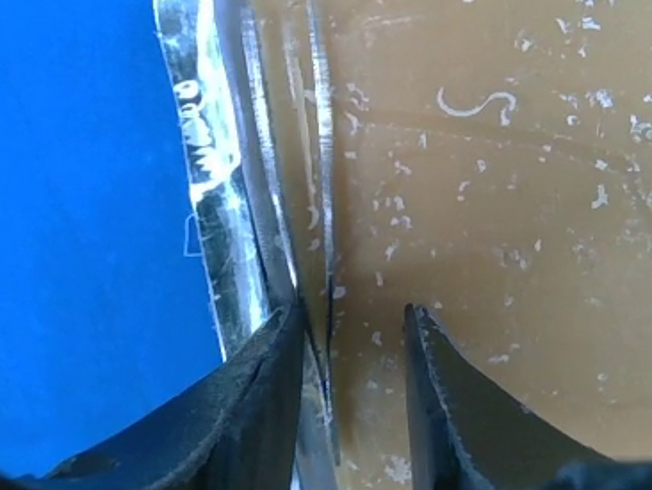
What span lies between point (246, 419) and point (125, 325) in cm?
9.8

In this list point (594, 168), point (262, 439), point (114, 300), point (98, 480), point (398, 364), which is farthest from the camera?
point (114, 300)

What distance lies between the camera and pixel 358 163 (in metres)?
0.147

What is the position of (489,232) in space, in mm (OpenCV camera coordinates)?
(34, -3, 143)

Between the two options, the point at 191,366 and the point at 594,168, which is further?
the point at 191,366

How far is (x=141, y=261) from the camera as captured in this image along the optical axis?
0.173 m

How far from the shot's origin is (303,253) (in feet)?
0.510

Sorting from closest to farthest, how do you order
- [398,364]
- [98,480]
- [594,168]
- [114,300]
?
1. [98,480]
2. [594,168]
3. [398,364]
4. [114,300]

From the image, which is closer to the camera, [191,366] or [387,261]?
[387,261]

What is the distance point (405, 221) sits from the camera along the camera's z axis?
0.148 meters

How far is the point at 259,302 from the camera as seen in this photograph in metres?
0.155

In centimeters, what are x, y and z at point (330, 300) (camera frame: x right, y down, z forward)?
(0.1, 1.2, 15.7)

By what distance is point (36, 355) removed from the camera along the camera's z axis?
0.193 metres

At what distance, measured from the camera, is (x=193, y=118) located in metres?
0.147

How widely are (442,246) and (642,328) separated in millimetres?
44

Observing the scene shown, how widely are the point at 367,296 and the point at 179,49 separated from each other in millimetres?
66

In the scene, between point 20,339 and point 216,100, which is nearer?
point 216,100

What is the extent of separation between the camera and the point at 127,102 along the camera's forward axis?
163mm

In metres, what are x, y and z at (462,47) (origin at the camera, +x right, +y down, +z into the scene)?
(0.027, -0.039, 0.134)

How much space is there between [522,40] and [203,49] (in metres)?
0.064

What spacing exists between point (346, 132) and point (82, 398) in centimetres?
10.3

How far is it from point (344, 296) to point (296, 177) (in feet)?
0.094

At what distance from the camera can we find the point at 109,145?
0.168m
